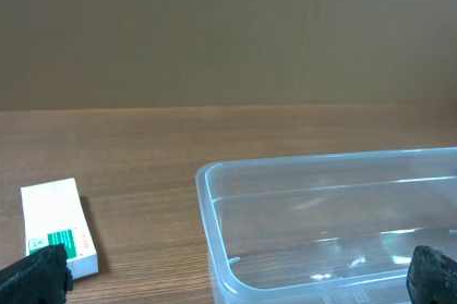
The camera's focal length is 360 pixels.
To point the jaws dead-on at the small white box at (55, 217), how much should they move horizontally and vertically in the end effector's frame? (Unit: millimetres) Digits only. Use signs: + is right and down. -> [-169, 132]
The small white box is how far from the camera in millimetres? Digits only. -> 319
